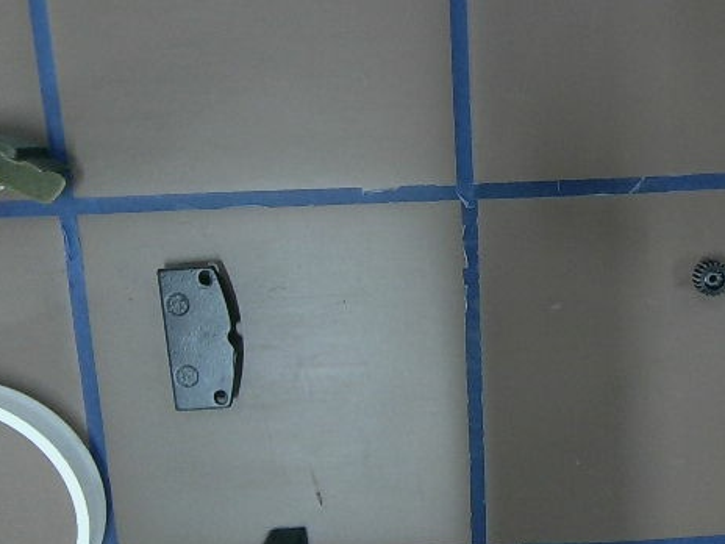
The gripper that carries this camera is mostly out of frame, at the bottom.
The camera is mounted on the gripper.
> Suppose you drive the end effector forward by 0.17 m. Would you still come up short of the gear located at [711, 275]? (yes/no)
Yes.
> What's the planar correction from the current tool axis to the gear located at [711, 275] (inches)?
It's 5.4 in right and 1.0 in up in the gripper's frame.
